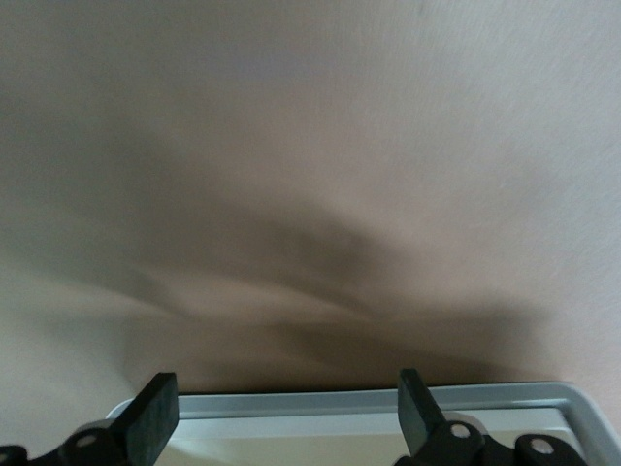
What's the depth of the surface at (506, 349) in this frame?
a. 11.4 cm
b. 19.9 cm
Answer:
b
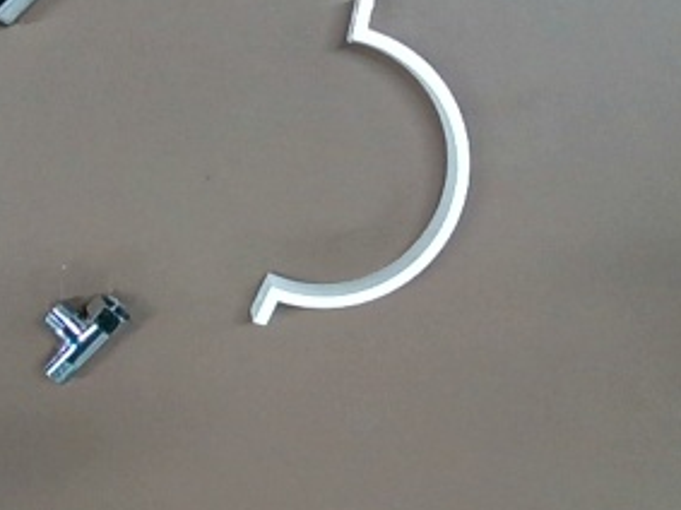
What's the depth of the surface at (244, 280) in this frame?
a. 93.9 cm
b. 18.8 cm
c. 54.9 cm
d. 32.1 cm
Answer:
c
